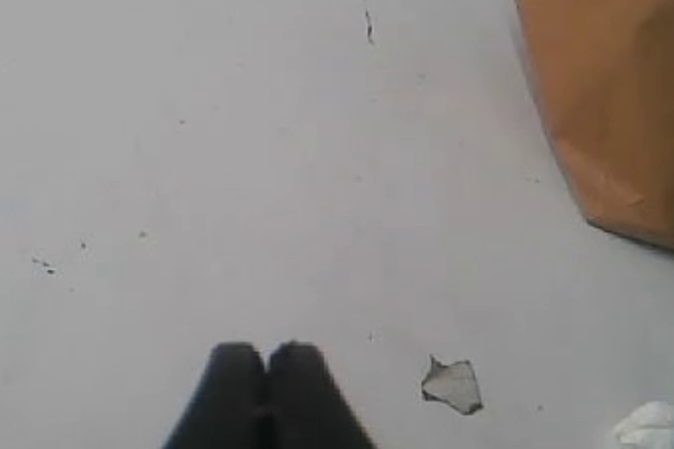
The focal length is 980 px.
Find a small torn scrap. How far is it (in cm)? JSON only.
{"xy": [454, 386], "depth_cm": 31.9}
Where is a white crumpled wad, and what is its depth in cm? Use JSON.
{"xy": [653, 444], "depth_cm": 30.5}
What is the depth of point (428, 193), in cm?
39.4
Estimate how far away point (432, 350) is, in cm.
32.8
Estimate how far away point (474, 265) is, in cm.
36.6
